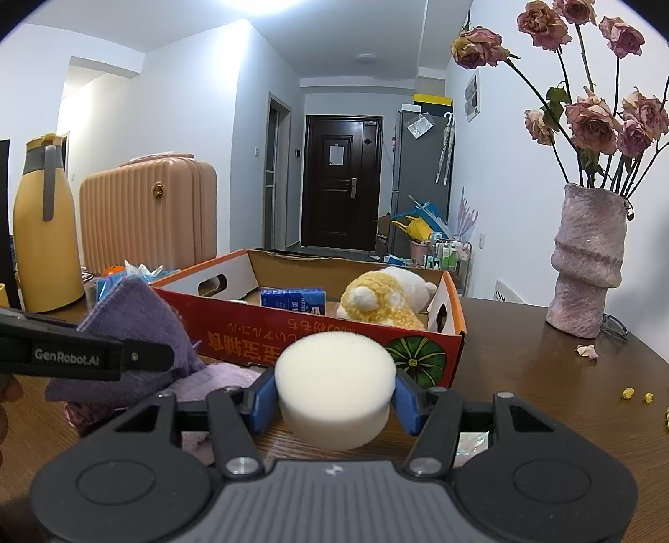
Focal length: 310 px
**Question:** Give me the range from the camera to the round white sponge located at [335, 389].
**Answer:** 4.4 inches

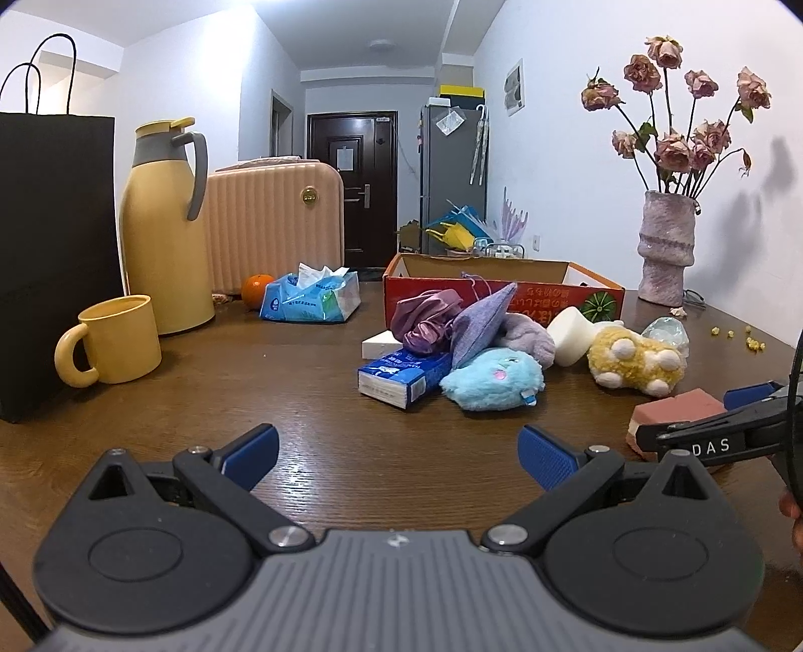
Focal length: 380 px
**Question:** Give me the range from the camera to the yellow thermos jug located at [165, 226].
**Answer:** 16.4 inches

